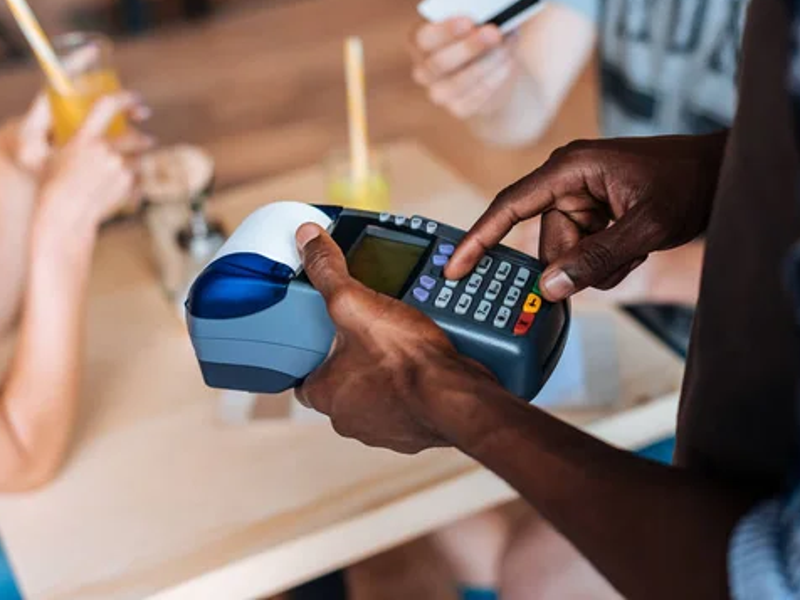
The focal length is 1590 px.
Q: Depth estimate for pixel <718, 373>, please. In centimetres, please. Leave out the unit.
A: 75.9
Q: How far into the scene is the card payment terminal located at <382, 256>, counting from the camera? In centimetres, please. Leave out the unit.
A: 84.6
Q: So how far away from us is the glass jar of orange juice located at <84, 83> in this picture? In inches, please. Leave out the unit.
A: 52.8
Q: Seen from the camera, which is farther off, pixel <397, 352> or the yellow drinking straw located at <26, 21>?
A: yellow drinking straw located at <26, 21>
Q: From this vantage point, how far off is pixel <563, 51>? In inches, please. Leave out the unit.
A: 54.7
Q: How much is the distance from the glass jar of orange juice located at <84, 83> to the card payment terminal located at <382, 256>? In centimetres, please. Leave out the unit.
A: 58.2
